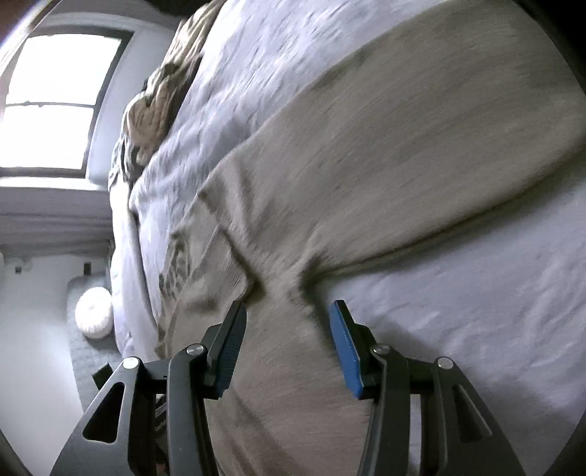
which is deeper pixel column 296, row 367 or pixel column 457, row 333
Pixel column 296, row 367

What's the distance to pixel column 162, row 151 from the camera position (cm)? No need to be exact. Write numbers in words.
Thirty-three centimetres

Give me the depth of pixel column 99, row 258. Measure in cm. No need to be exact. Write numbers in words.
One hundred sixty-eight centimetres

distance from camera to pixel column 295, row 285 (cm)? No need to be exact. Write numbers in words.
Fifteen centimetres

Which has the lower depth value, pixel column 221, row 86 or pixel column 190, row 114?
Pixel column 221, row 86

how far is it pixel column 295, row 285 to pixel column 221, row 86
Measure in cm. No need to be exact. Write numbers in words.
Twenty-seven centimetres

